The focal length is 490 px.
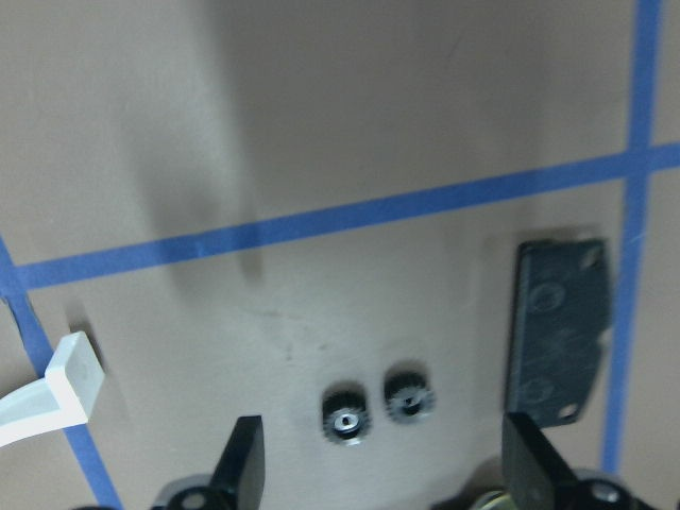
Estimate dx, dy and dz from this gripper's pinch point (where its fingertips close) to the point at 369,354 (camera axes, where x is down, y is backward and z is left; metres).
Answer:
(-0.016, -0.051, 0.001)

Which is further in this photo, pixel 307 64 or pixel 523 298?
pixel 523 298

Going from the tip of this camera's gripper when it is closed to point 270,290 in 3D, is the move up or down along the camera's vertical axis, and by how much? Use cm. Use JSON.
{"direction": "up", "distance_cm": 4.4}

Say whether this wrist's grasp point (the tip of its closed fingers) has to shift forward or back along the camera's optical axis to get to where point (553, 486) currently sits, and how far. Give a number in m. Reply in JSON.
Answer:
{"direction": "back", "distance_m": 0.047}

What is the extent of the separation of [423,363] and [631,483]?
5.77 inches

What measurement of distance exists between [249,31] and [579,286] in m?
0.157

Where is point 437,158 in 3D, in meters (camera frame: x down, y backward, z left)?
(-0.036, -0.183, -0.035)

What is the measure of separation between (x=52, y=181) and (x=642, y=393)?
0.271 meters

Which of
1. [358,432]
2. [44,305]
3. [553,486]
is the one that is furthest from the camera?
[358,432]

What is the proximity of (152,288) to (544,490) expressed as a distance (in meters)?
0.147

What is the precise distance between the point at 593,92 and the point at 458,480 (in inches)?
7.34

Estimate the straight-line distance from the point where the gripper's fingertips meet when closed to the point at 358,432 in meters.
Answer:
0.059

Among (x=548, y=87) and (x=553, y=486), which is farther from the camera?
(x=548, y=87)

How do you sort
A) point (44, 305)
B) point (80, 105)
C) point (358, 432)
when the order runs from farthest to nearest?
point (358, 432), point (44, 305), point (80, 105)

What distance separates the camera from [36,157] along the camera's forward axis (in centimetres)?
16.7

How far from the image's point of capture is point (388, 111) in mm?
175

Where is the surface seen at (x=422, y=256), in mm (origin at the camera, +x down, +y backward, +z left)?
(0, -197, -32)

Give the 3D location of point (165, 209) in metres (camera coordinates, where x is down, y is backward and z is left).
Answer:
(-0.017, -0.179, 0.064)

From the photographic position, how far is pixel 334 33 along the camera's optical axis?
0.163 meters

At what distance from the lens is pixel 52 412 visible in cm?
17.7

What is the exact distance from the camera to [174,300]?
0.630ft

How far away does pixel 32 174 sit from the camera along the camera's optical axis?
0.554 ft

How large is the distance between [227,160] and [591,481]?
144 millimetres

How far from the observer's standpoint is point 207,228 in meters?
0.183

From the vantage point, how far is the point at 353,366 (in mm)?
213

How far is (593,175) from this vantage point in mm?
192

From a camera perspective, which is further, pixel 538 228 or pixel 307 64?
pixel 538 228
